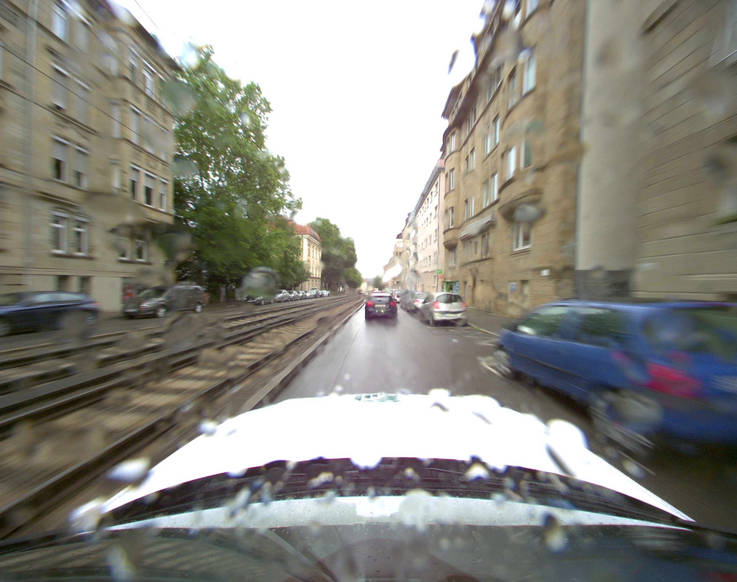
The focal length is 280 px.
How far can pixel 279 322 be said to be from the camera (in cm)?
1260

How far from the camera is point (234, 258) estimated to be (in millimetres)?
22979

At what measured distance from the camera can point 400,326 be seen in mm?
11742

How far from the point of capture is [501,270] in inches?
596

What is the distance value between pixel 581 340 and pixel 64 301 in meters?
16.6

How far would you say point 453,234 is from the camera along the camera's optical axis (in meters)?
23.8

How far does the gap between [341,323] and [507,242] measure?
31.7 feet

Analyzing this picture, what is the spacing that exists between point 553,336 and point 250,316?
580 inches

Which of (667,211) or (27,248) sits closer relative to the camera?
(667,211)

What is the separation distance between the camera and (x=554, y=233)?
10.7 metres

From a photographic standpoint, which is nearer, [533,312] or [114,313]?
[533,312]

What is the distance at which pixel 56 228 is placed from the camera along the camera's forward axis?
46.2 feet

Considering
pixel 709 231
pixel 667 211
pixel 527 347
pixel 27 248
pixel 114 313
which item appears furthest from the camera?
pixel 114 313

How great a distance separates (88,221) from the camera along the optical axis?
1549cm

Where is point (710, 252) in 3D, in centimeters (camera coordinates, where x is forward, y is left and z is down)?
(565, -689, -74)

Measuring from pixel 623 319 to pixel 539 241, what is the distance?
10.2 metres

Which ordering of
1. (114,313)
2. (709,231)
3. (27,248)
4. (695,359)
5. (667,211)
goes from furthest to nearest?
(114,313), (27,248), (667,211), (709,231), (695,359)

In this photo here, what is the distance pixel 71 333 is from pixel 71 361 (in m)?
5.32

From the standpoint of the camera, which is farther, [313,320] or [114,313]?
[114,313]

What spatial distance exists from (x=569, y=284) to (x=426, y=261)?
96.4 ft

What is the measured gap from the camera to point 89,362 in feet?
19.5

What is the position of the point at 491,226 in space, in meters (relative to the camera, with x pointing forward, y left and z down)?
(16.32, -6.95, -3.67)

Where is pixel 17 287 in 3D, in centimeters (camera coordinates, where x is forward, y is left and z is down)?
(1236, 1596, -10)
